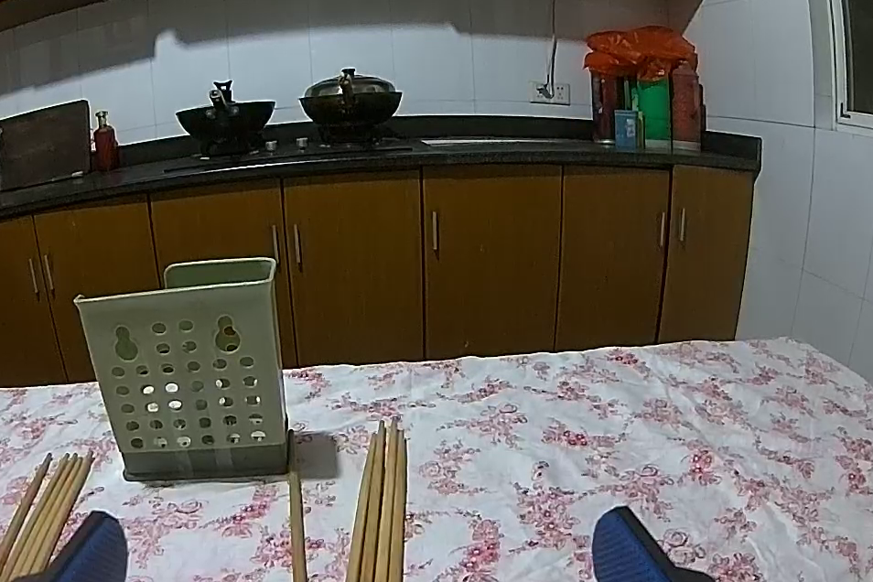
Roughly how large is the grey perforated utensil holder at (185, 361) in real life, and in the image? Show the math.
Physical size ≈ 15.8 cm
Edge pixels: (174, 264), (189, 478)
Size in pixels = √((189 − 174)² + (478 − 264)²) = 215 px
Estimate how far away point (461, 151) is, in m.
1.48
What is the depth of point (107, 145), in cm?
183.7
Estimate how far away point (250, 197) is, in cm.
148.0
